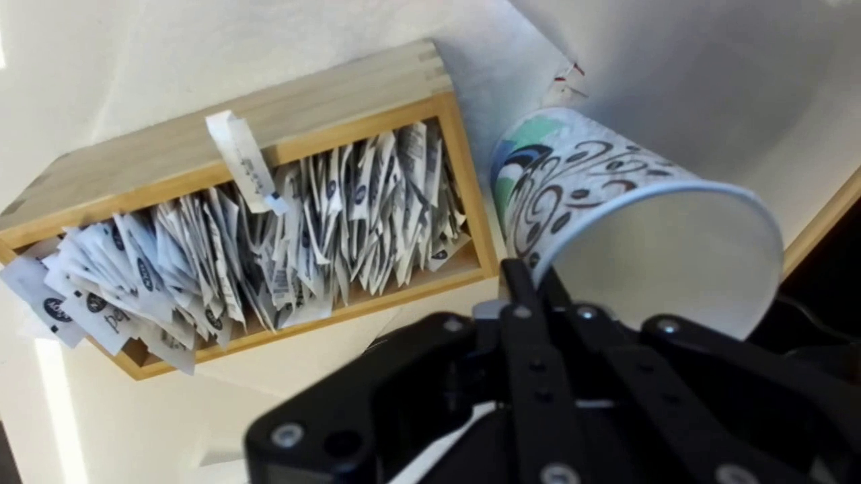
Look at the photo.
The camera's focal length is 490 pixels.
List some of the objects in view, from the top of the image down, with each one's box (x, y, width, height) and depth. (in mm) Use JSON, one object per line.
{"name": "wooden box", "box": [0, 40, 498, 340], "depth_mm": 178}
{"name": "white paper packet", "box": [206, 110, 81, 104], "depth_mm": 157}
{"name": "white paper packet", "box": [398, 122, 29, 68], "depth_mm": 175}
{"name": "white paper packet", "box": [424, 123, 19, 84], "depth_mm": 180}
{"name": "white paper packet", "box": [367, 134, 27, 93], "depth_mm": 176}
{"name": "white paper packet", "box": [349, 140, 27, 81], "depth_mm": 180}
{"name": "white paper packet", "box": [326, 148, 18, 68], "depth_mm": 177}
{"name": "white paper packet", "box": [304, 199, 27, 66], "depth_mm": 184}
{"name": "white paper packet", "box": [202, 204, 43, 118], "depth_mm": 190}
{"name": "white paper packet", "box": [114, 214, 60, 109], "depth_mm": 180}
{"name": "white paper packet", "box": [428, 234, 43, 38], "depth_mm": 215}
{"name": "white paper packet", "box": [0, 237, 85, 111], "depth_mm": 181}
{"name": "white paper packet", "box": [278, 284, 56, 44], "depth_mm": 217}
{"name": "white paper packet", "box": [59, 290, 82, 66], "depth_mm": 183}
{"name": "white paper packet", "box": [186, 297, 47, 50], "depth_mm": 212}
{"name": "white paper packet", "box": [139, 325, 57, 50], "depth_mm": 202}

